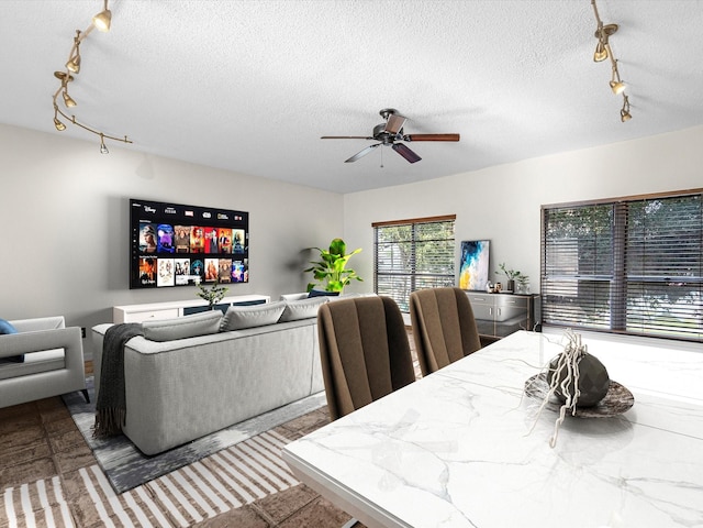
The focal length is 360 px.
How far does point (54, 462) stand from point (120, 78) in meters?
2.66

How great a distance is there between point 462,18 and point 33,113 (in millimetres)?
3938

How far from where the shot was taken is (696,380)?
4.32 ft

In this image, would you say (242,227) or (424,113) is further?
(242,227)

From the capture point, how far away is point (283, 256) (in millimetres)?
6305

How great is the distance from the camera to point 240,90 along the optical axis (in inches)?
116

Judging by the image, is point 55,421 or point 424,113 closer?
point 55,421

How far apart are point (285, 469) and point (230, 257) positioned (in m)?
3.91

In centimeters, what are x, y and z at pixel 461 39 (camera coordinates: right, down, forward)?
(70, -143, 229)

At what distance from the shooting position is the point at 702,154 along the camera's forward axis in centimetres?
376

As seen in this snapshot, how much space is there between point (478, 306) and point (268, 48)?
13.4 feet

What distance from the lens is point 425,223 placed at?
6.20 metres

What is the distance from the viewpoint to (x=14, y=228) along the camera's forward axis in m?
3.76

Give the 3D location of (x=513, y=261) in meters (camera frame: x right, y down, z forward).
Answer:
(2.29, -0.04, 5.10)

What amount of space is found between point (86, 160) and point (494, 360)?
192 inches

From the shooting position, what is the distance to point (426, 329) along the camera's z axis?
1.81 meters

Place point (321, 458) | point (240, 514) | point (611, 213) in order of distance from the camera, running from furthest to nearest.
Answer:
point (611, 213), point (240, 514), point (321, 458)

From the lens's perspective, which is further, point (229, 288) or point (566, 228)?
point (229, 288)

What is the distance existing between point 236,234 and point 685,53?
5196 millimetres

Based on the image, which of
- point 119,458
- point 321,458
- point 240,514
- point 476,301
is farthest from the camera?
point 476,301

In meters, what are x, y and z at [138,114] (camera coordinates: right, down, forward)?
(-2.03, -1.42, 3.44)

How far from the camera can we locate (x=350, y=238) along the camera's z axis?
727 cm

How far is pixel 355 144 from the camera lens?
4238 millimetres
